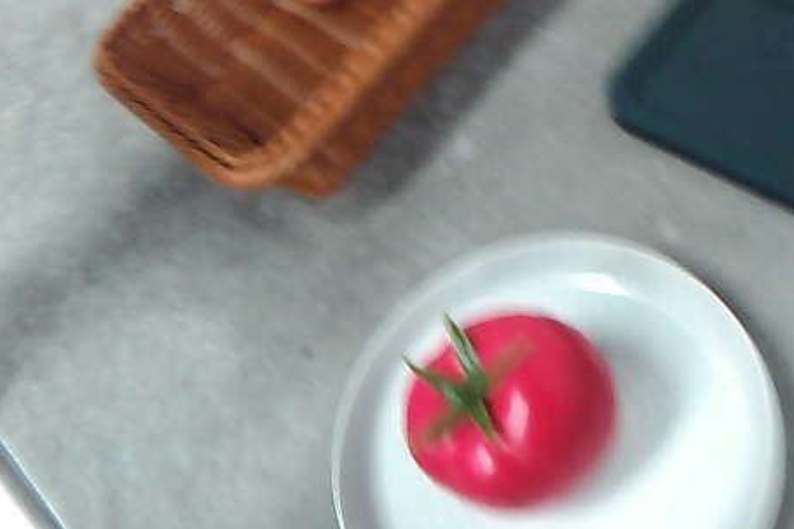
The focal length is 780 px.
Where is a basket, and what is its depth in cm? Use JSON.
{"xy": [274, 89], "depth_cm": 48.1}
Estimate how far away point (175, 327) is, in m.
0.444
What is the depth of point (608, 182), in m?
0.378
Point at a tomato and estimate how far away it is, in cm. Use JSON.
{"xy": [510, 404], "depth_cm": 27.7}
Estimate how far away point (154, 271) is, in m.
0.467
